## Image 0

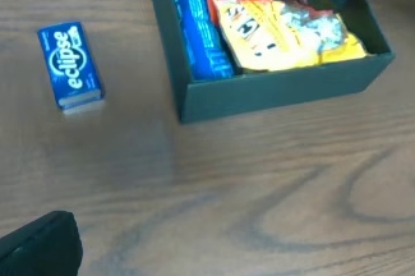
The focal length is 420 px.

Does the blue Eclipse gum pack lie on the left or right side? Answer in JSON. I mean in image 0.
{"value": "left"}
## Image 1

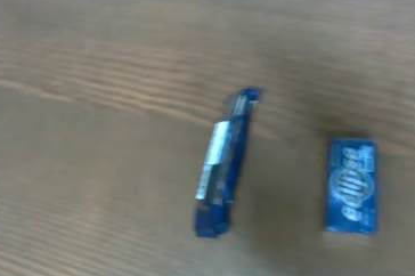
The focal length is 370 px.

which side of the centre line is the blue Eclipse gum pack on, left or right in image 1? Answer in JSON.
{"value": "right"}
